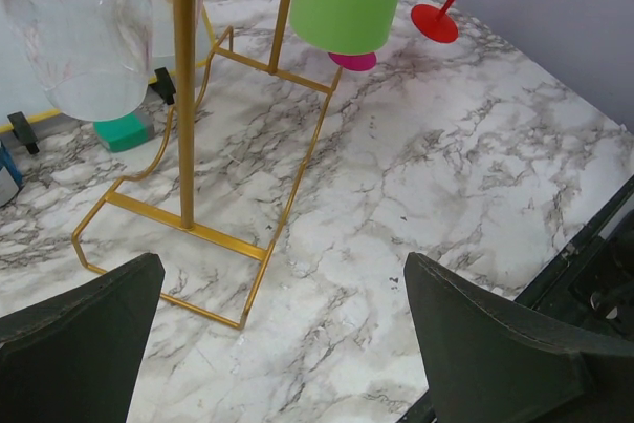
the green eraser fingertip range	35 centimeters
